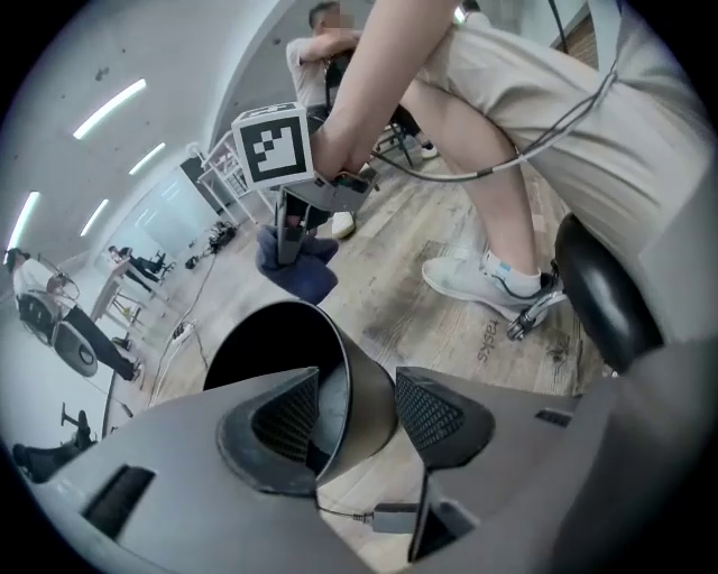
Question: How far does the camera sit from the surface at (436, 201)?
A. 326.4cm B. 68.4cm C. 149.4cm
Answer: B.

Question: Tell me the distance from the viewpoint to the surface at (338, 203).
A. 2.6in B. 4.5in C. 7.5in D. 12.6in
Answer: C.

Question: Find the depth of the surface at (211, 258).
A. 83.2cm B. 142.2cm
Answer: B.

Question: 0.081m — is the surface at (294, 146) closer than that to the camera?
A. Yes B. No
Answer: B.

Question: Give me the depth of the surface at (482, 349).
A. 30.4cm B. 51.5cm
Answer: A.

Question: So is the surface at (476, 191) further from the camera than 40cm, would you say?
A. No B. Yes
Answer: A.

